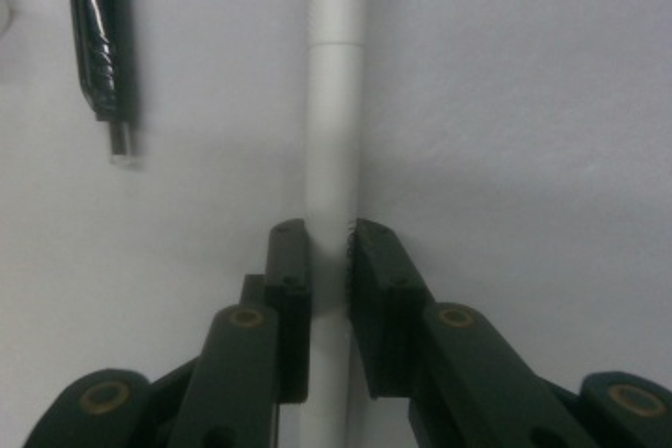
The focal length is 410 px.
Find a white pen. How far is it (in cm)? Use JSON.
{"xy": [331, 140], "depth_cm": 8.4}
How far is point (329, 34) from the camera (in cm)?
8.0
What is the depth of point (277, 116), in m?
0.109
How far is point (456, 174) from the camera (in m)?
0.104
